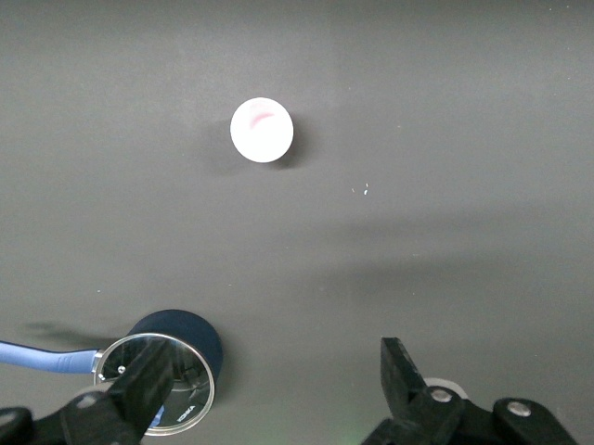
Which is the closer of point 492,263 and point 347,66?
point 347,66

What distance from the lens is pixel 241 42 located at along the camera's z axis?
487mm

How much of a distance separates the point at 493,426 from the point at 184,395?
53.1cm

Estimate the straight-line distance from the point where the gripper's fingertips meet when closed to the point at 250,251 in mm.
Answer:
400

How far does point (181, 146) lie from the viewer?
0.521 metres

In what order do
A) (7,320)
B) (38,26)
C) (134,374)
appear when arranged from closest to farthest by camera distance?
(134,374) → (38,26) → (7,320)

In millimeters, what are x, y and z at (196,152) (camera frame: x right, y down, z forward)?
(-151, -108, 523)

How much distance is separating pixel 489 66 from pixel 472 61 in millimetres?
25

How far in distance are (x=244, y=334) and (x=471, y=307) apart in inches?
14.69

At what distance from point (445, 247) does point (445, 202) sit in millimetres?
70

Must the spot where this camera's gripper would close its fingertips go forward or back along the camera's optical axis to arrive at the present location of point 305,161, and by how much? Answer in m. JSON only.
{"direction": "forward", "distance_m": 0.361}

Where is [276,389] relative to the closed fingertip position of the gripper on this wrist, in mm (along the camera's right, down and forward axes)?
(-31, 219, 452)

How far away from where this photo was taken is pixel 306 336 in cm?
59.2

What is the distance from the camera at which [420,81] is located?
49.8 cm

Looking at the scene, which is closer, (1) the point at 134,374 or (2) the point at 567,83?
(1) the point at 134,374

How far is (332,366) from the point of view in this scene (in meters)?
0.605

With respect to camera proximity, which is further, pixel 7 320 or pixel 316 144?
pixel 7 320

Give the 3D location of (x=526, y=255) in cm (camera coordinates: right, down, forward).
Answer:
(35.5, 4.6, 55.9)

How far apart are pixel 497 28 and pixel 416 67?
0.387ft

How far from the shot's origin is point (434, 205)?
54.0 centimetres

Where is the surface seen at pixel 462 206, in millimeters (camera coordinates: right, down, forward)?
(245, -30, 540)

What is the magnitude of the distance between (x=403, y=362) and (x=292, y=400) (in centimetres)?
56.1

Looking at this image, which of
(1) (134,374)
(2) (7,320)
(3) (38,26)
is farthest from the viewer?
(2) (7,320)

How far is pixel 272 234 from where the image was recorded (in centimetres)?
55.1

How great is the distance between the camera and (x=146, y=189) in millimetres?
535

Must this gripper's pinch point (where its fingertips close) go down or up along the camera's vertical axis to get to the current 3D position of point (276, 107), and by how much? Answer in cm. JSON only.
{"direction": "up", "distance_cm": 20.6}

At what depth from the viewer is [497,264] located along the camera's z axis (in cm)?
56.2
